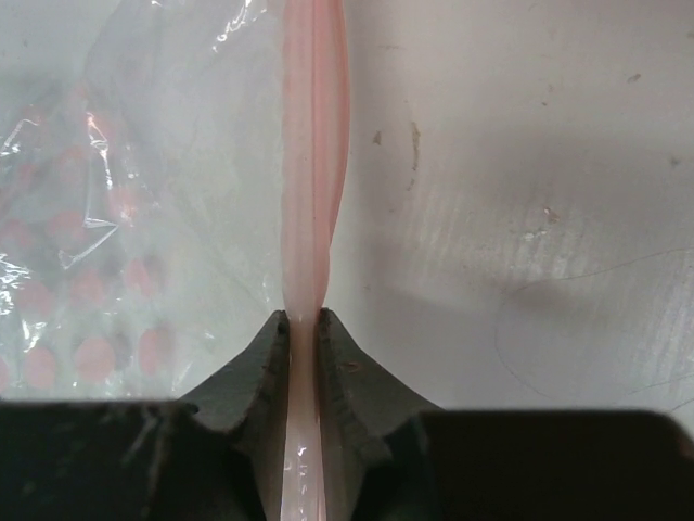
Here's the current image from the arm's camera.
The 3D distance between the zipper seen at (311, 217) and the spot at pixel (646, 234) comes to 119 mm.
The real-world distance between the spot at pixel (91, 99) and the spot at pixel (583, 53) is approximately 270 mm.
Along the camera's viewing axis, the zipper seen at (311, 217) is 202 mm out.
distance from the spot at pixel (386, 155) to the spot at pixel (402, 342) is roughly 75 mm
The image puts the spot at pixel (316, 123) at a depth of 202 mm.
The extra depth of the spot at pixel (91, 99) over the spot at pixel (583, 53) is 123 mm.
The spot at pixel (386, 155) appears at a camera distance of 190 mm.
